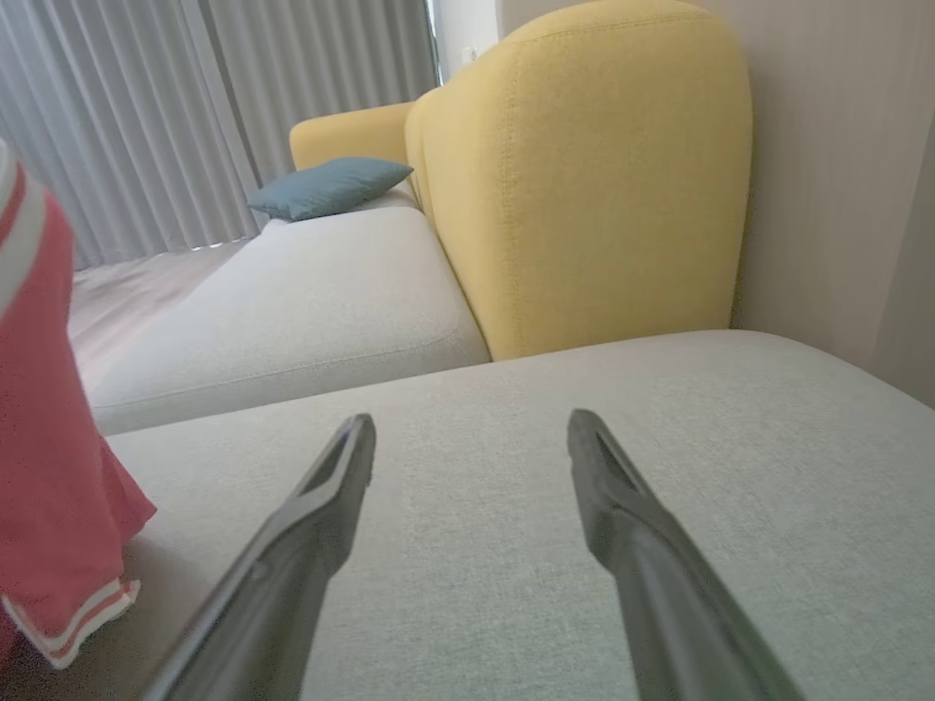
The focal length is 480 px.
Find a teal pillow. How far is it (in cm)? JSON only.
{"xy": [315, 193], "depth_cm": 158.1}
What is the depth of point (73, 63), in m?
2.900
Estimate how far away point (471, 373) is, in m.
0.468
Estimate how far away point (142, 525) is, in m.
0.286
